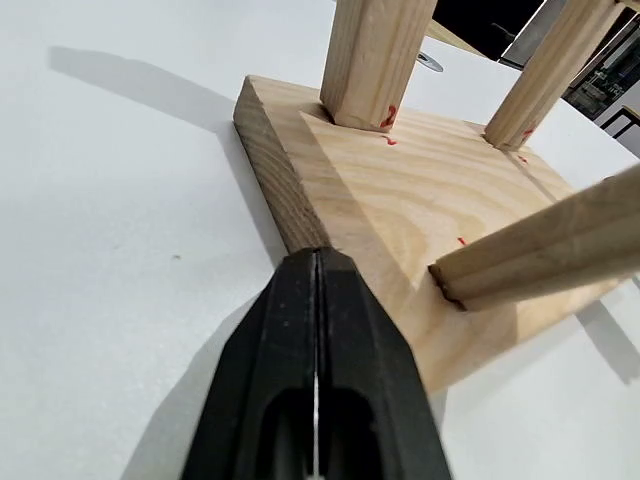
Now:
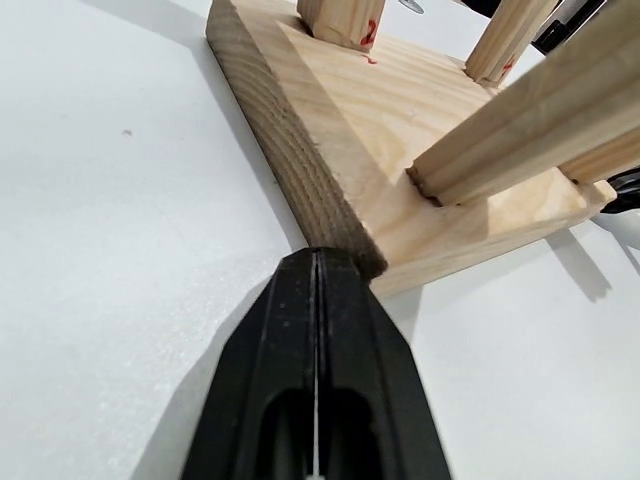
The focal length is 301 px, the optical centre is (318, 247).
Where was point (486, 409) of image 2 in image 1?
out of view
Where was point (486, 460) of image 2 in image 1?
out of view
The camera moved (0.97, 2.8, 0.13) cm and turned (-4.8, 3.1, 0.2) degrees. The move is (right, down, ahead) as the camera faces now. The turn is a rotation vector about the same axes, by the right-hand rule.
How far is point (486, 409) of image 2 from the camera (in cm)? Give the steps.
Same point in image 1: out of view, so can't triangulate
Depth by eye ≈ 10.5 cm
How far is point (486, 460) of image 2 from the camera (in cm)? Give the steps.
Same point in image 1: out of view, so can't triangulate
Depth by eye ≈ 9.4 cm
